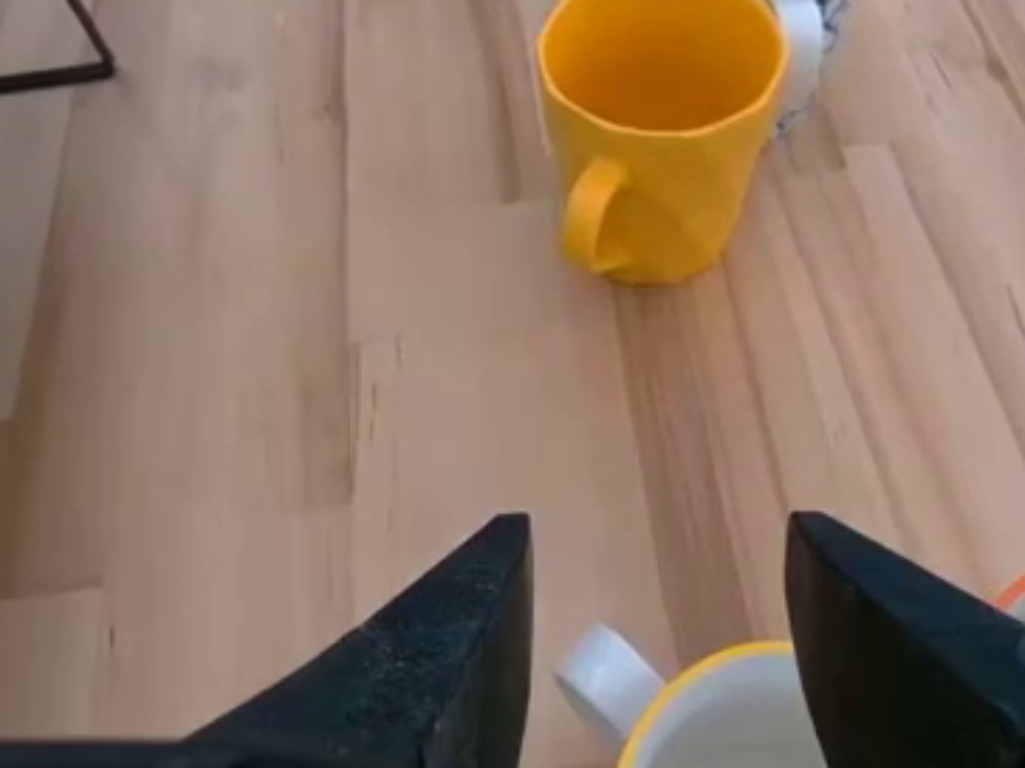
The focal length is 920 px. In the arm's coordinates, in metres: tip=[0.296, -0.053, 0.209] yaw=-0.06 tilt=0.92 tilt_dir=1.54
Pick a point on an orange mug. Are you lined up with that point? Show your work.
Orange mug: pixel (659, 86)
Spot straight below the gripper: (656, 736)
Offset right in the image: about 0.011 m
Offset up in the image: about 0.263 m
Image right, in the arm's axes = (cos(yaw), sin(yaw)) = (cos(-0.06), sin(-0.06)) = (0.998, -0.060)
Image up, in the arm's axes = (-sin(yaw), cos(yaw)) = (0.060, 0.998)
Move = offset right * image right + offset up * image up = 0.011 * (0.998, -0.060) + 0.263 * (0.060, 0.998) = (0.027, 0.262) m
Target = tip + move = (0.296, -0.053) + (0.027, 0.262) = (0.323, 0.209) m
Distance to move = sqrt(0.027^2 + 0.262^2) = 0.263 m
Lined up (within 0.02 m)? 0.263 >= 0.02, so no
